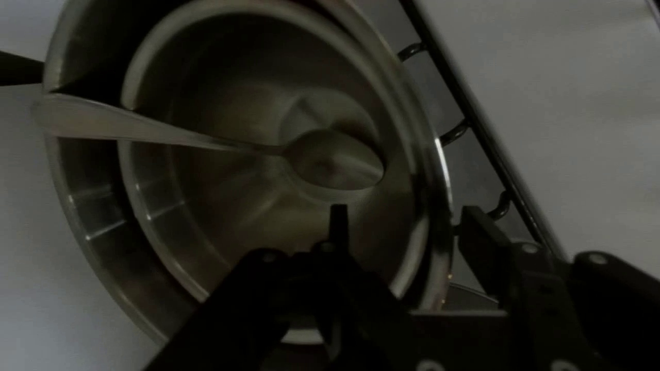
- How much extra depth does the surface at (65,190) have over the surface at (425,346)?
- About 0.142 m
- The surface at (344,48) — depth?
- About 0.141 m
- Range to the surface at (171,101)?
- About 0.208 m
